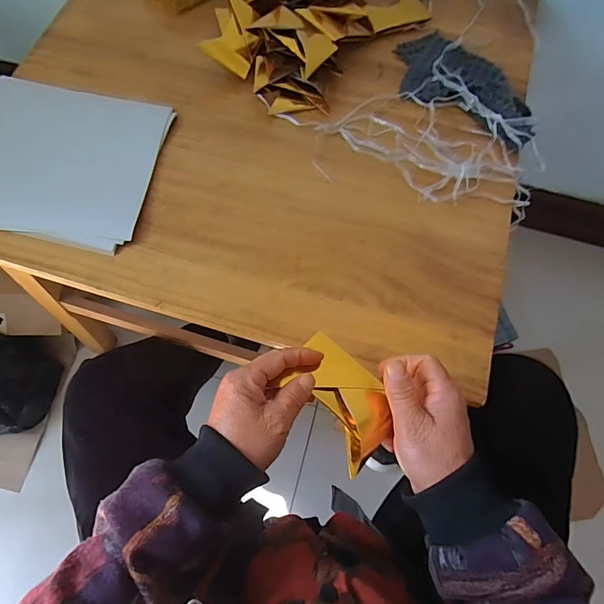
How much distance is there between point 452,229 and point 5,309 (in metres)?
0.840

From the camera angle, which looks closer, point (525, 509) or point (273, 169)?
point (525, 509)

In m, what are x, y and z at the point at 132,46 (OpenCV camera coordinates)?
(-0.241, -0.353, 0.608)

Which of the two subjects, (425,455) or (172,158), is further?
(172,158)

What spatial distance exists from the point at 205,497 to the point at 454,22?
73.9 cm

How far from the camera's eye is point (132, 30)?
620mm

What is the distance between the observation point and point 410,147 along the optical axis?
55.4 centimetres

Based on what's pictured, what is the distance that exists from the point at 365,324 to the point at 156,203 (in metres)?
0.280

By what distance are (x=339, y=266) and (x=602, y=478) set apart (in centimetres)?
75.6

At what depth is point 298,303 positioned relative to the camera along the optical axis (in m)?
0.459

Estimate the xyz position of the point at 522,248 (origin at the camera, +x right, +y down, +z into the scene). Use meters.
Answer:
(0.471, -0.107, 0.995)

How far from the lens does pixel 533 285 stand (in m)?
1.003

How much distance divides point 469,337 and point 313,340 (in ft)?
0.635

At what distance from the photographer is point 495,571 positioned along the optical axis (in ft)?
0.874

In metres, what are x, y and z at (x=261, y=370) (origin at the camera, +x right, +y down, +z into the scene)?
(-0.032, 0.053, 0.314)

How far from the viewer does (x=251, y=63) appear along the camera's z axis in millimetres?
584

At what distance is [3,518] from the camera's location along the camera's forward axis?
0.712 metres

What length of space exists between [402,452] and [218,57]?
54.1 cm

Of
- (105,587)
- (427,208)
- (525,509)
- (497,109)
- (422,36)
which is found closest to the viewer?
(105,587)

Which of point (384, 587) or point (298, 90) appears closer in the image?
point (384, 587)

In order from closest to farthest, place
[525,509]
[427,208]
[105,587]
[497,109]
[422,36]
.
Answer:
[105,587], [525,509], [427,208], [497,109], [422,36]

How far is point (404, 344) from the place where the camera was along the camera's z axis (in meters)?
0.456

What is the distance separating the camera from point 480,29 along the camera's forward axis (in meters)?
0.683
